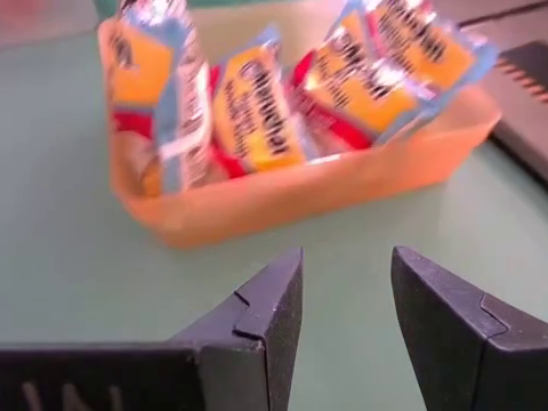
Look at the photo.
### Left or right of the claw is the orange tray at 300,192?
left

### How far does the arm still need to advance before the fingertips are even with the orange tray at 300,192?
12.9cm

